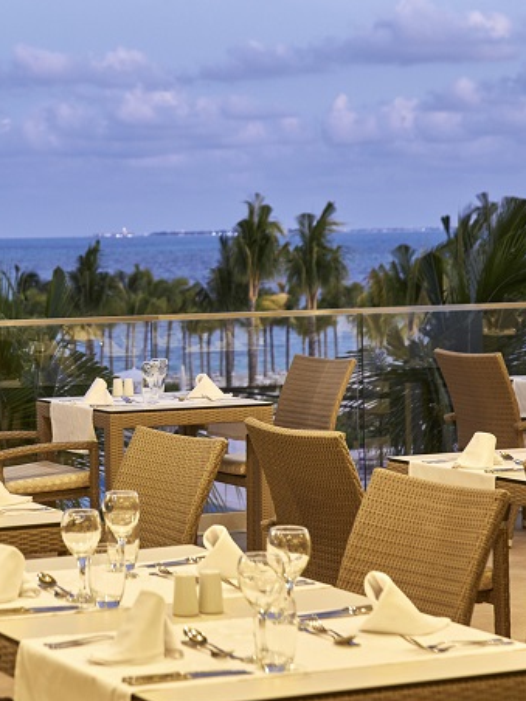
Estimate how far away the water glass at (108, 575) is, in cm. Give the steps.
Endpoints: (104, 544), (111, 608)
Actual size ≈ 12.9 cm
Apparent size = sqrt((111 - 104)^2 + (608 - 544)^2) = 64 px
Focal length ≈ 1680 px
Distance = focal length * actual size / apparent size = 1680 * 12.9 / 64 = 338.6 cm
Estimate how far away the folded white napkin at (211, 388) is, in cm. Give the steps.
Endpoints: (188, 393), (232, 396)
Actual size ≈ 20.4 cm
Apparent size = sqrt((232 - 188)^2 + (396 - 393)^2) = 44 px
Distance = focal length * actual size / apparent size = 1680 * 20.4 / 44 = 778.9 cm
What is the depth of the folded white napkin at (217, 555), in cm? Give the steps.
Endpoints: (224, 526), (212, 571)
Actual size ≈ 10.0 cm
Apparent size = sqrt((224 - 212)^2 + (571 - 526)^2) = 47 px
Distance = focal length * actual size / apparent size = 1680 * 10.0 / 47 = 357.4 cm
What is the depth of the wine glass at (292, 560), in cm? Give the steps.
Endpoints: (289, 524), (289, 592)
Actual size ≈ 11.7 cm
Apparent size = 592 - 524 = 68 px
Distance = focal length * actual size / apparent size = 1680 * 11.7 / 68 = 289.1 cm
